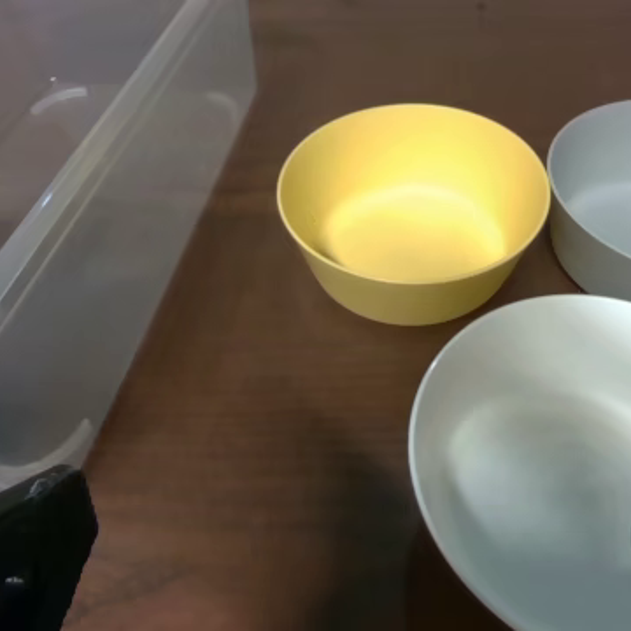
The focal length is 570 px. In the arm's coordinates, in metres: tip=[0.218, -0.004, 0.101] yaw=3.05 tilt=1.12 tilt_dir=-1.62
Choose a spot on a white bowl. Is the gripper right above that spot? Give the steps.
White bowl: at (584, 400)
Spot straight below the gripper: below the image
Error right in the image ≈ 0.082 m
Error up in the image ≈ 0.083 m
Image right, in the arm's axes = (cos(yaw), sin(yaw)) = (cos(3.05), sin(3.05)) = (-0.996, 0.091)
Image up, in the arm's axes = (-sin(yaw), cos(yaw)) = (-0.091, -0.996)
Move = error right × image right + error up × image up = 0.082 × (-0.996, 0.091) + 0.083 × (-0.091, -0.996) = (-0.089, -0.075) m
New position = tip + move = (0.218, -0.004) + (-0.089, -0.075) = (0.129, -0.079) m
Length of the move = √((-0.089)² + (-0.075)²) = 0.116 m
Lined up (within 0.02 m)? 0.116 ≥ 0.02, so no
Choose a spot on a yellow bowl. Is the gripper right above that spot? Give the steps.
Yellow bowl: at (414, 183)
Spot straight below the gripper: below the image
Error right in the image ≈ 0.023 m
Error up in the image ≈ 0.214 m
Image right, in the arm's axes = (cos(yaw), sin(yaw)) = (cos(3.05), sin(3.05)) = (-0.996, 0.091)
Image up, in the arm's axes = (-sin(yaw), cos(yaw)) = (-0.091, -0.996)
Move = error right × image right + error up × image up = 0.023 × (-0.996, 0.091) + 0.214 × (-0.091, -0.996) = (-0.042, -0.211) m
New position = tip + move = (0.218, -0.004) + (-0.042, -0.211) = (0.176, -0.215) m
Length of the move = √((-0.042)² + (-0.211)²) = 0.215 m
Lined up (within 0.02 m)? 0.215 ≥ 0.02, so no
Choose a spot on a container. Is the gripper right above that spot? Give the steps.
Container: at (20, 123)
Spot straight below the gripper: below the image
Error right in the image ≈ -0.234 m
Error up in the image ≈ 0.303 m
Image right, in the arm's axes = (cos(yaw), sin(yaw)) = (cos(3.05), sin(3.05)) = (-0.996, 0.091)
Image up, in the arm's axes = (-sin(yaw), cos(yaw)) = (-0.091, -0.996)
Move = error right × image right + error up × image up = -0.234 × (-0.996, 0.091) + 0.303 × (-0.091, -0.996) = (0.205, -0.323) m
New position = tip + move = (0.218, -0.004) + (0.205, -0.323) = (0.423, -0.327) m
Length of the move = √(0.205² + (-0.323)²) = 0.383 m
Lined up (within 0.02 m)? 0.383 ≥ 0.02, so no
